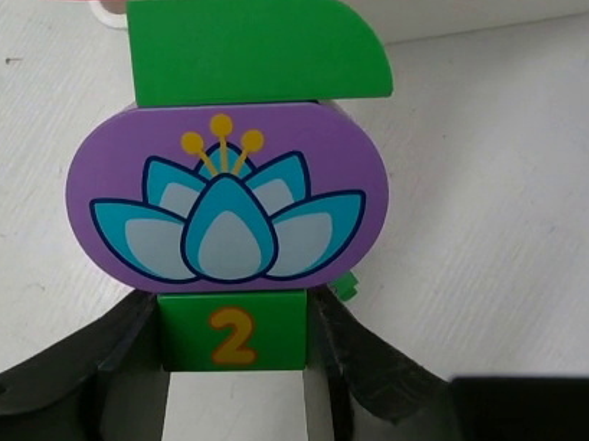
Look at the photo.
Input: How far away from the viewer does the spot at [579, 324] sit? Reply in plain English.
Output: The spot at [579, 324] appears at a camera distance of 329 millimetres.
Input: How far away from the viewer does the spot at [94, 170] sit? Reply in plain English.
Output: The spot at [94, 170] appears at a camera distance of 106 millimetres.
Input: How far away from the viewer does the spot at [69, 98] sit? Reply in plain English.
Output: The spot at [69, 98] appears at a camera distance of 335 millimetres.
